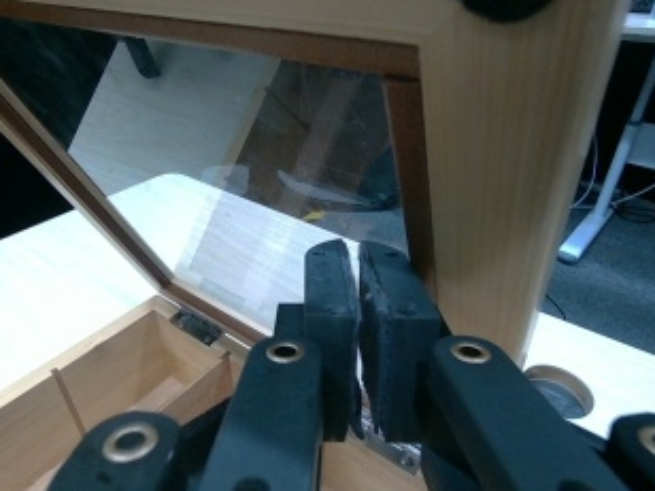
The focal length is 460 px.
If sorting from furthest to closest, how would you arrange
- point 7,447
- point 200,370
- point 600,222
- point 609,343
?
point 600,222, point 609,343, point 200,370, point 7,447

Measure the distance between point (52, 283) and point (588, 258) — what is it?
157.7 centimetres

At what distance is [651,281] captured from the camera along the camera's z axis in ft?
4.750

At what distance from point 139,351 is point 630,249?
1730mm

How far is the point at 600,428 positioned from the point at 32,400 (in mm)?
355

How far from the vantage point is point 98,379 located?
0.279 m

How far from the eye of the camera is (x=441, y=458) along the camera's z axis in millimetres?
72

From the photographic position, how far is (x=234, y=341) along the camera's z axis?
0.277m

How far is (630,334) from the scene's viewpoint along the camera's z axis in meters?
1.261

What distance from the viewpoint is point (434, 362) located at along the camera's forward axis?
71mm

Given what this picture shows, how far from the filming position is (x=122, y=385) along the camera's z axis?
299 mm

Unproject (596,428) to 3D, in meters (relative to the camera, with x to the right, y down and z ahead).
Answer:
(0.181, 0.124, 0.316)

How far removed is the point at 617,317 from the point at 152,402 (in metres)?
1.366

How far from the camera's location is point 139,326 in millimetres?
292

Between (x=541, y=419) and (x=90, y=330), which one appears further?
(x=90, y=330)

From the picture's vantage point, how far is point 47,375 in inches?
9.83

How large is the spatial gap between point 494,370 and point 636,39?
141.7cm

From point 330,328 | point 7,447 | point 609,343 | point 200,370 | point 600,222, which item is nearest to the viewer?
point 330,328

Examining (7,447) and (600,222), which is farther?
(600,222)

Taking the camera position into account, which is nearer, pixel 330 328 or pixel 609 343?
pixel 330 328

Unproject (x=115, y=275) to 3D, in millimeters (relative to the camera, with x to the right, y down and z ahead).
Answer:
(-211, 30, 453)

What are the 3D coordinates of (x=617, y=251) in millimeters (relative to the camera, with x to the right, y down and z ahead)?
(972, 22, 1576)

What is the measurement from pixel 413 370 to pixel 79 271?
1.515ft
